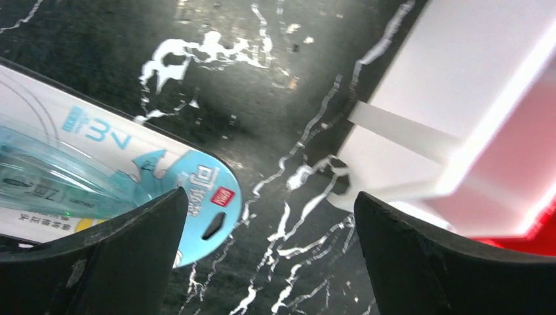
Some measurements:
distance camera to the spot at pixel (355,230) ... 24.1 centimeters.
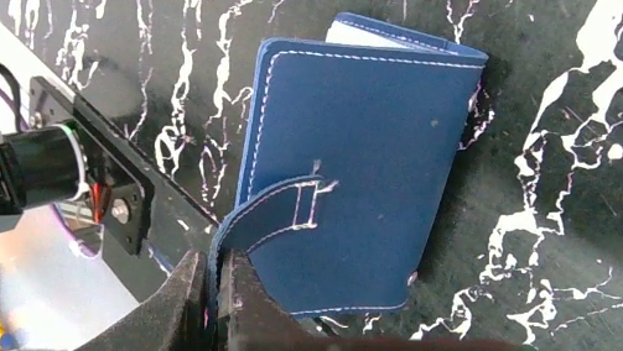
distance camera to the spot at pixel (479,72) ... 18.6 centimeters.
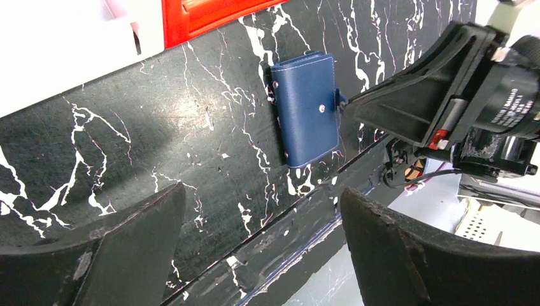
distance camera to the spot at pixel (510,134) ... 22.9 centimeters.
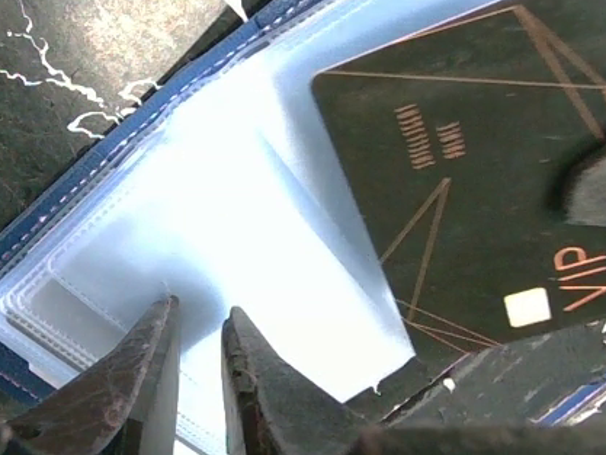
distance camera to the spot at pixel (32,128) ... 12.4 centimeters.
